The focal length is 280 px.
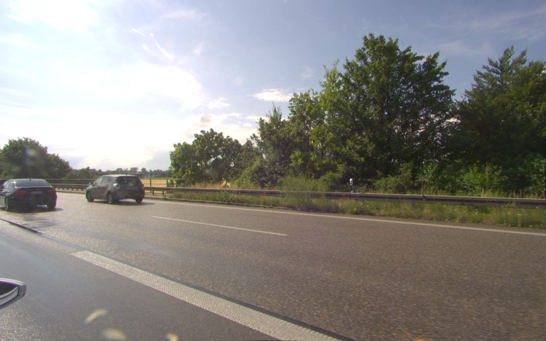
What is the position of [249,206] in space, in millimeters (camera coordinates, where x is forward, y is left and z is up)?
(14472, 1238, -1544)

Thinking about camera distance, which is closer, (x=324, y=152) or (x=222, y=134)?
(x=324, y=152)

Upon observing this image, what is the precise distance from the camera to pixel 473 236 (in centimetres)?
684

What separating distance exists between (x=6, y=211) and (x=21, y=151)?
5453cm

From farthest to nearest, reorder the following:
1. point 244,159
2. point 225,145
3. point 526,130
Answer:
point 225,145 > point 244,159 > point 526,130

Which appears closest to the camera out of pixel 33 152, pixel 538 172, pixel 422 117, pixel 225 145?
pixel 538 172

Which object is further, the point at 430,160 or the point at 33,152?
the point at 33,152

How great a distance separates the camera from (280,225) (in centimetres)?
839

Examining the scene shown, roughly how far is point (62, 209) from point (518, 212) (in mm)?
18098

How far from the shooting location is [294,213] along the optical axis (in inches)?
449

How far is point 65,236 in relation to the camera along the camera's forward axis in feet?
23.0

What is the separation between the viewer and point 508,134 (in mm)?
13364

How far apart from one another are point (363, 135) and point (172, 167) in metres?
22.4

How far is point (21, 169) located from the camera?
5465cm

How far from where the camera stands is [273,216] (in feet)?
34.0

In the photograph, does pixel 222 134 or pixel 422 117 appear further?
pixel 222 134

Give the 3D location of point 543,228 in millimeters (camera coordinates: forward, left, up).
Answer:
(8134, -7874, -1487)

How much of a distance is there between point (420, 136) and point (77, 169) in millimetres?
68087

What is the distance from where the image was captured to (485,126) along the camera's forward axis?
1452 cm

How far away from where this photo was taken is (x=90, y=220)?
971cm

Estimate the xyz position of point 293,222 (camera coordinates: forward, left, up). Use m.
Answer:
(9.04, -0.64, -1.46)

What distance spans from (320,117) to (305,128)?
1.33 meters

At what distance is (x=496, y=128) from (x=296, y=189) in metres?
10.5
